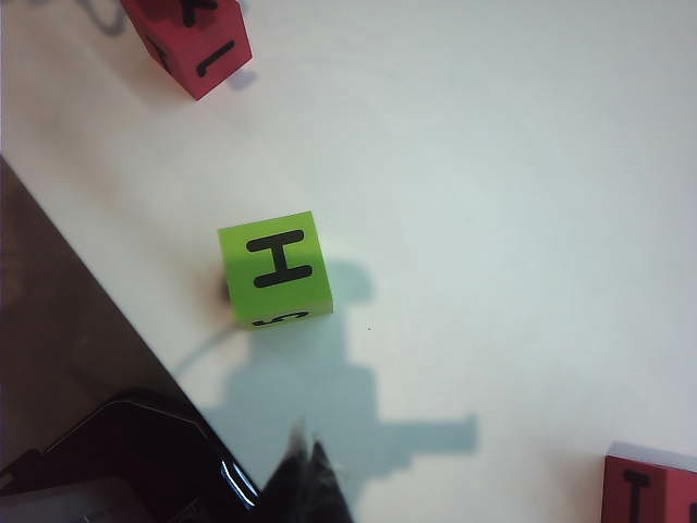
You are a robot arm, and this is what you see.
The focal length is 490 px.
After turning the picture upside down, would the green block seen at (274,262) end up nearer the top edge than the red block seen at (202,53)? Yes
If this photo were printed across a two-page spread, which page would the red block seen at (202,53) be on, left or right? Left
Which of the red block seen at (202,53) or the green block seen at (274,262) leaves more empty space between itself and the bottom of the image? The red block
